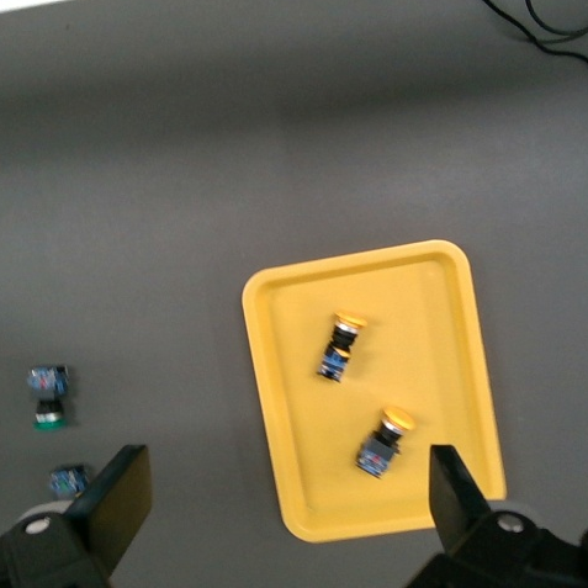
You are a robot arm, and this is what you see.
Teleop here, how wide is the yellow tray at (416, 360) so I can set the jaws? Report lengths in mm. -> 266
